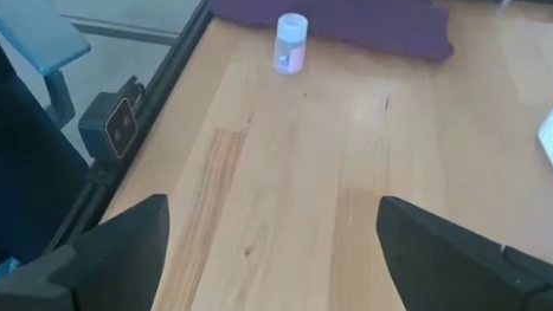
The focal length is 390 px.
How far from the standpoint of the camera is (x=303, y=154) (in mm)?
372

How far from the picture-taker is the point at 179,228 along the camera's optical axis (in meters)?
0.309

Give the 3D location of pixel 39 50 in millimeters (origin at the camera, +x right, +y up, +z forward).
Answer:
(-382, 170, 581)

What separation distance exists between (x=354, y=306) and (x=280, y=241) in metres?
0.072

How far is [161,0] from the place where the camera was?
86.64 inches

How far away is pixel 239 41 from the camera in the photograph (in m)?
0.487

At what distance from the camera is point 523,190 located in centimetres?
36.6

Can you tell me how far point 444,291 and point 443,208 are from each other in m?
0.286

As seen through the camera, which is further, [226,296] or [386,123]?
[386,123]

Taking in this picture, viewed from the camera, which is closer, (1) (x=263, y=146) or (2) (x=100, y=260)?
(2) (x=100, y=260)

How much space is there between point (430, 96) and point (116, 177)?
1.122 ft

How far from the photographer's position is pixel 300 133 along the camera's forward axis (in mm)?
390

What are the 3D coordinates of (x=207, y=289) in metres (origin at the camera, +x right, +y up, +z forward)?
(-0.051, -0.099, 0.279)

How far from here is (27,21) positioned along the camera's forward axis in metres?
0.599

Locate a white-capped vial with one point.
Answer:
(290,41)

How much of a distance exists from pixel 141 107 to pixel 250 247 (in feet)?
0.602

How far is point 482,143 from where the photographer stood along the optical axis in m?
0.401

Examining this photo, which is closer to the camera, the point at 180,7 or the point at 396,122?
the point at 396,122
